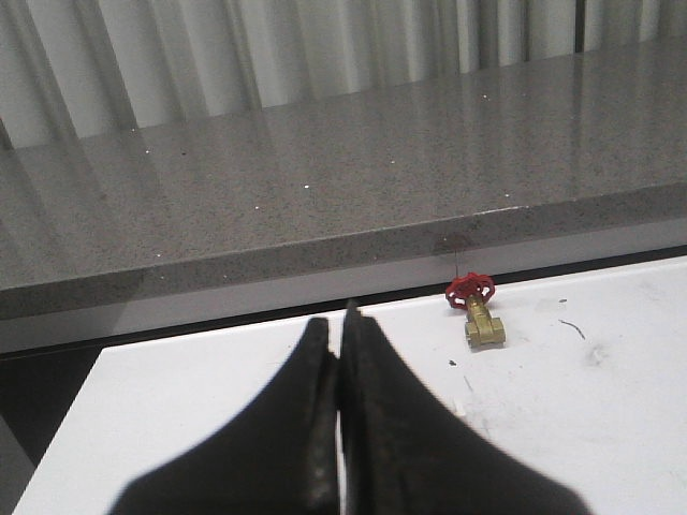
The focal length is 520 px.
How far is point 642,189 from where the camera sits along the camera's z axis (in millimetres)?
545

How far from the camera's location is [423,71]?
1114 millimetres

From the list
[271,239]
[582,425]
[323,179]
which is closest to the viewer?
[582,425]

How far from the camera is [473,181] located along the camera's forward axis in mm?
629

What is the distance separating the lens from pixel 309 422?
77mm

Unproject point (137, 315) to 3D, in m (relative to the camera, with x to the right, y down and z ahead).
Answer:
(-0.238, 0.095, 0.611)

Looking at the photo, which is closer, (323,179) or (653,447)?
(653,447)

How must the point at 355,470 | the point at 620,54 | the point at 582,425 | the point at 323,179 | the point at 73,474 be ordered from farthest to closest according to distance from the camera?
the point at 620,54, the point at 323,179, the point at 73,474, the point at 582,425, the point at 355,470

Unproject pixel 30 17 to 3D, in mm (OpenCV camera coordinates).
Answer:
(-625, -431, 1056)

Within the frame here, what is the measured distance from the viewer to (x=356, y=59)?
109.8 centimetres

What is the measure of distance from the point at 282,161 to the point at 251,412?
75.1cm

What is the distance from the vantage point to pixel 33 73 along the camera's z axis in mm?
1117

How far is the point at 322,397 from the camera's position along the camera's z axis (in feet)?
0.301

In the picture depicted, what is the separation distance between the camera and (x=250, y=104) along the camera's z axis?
3.827 ft

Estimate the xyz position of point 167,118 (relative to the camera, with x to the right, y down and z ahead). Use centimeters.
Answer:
(-38.7, -25.3, 116.0)

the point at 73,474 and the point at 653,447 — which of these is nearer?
the point at 653,447

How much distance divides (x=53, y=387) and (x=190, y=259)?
22.1cm

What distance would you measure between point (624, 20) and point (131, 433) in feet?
3.805

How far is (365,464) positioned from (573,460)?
383 mm

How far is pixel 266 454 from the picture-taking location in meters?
0.067

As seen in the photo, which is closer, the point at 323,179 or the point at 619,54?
the point at 323,179
